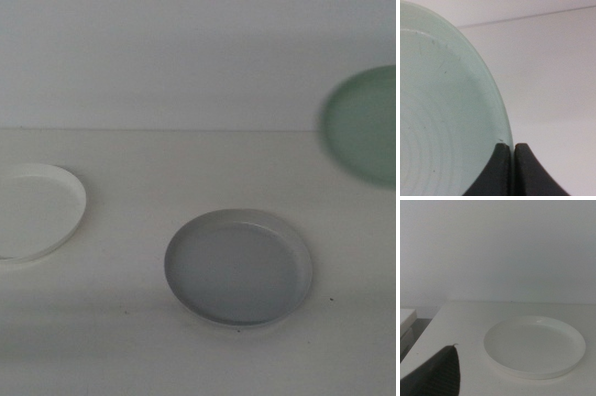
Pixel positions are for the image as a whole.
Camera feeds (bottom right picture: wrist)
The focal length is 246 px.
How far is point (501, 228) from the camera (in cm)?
58.0
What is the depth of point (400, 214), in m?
0.568
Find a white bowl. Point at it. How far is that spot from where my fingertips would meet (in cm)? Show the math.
Where the fingertips would meet: pixel (534, 362), depth ≈ 11.9 cm
White bowl: pixel (534, 346), depth ≈ 47.5 cm
Ahead = object depth − fingertip depth = 47.5 − 11.9 = 35.6 cm
Right of the fingertips ≈ 1.3 cm
Down from the fingertips ≈ 6.3 cm
Distance = √(ahead² + right² + down²) = √(35.6² + 1.3² + 6.3²) = 36.2 cm
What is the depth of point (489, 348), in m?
0.461
